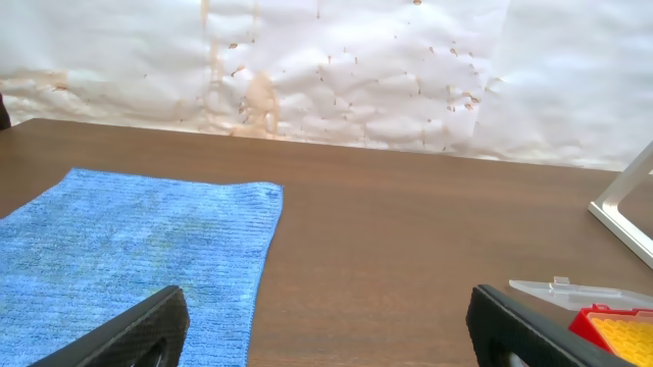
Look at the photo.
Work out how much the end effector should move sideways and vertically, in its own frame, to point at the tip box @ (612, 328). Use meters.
0.21 m to the right, 0.13 m down
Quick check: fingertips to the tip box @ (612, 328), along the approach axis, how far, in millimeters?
111 mm
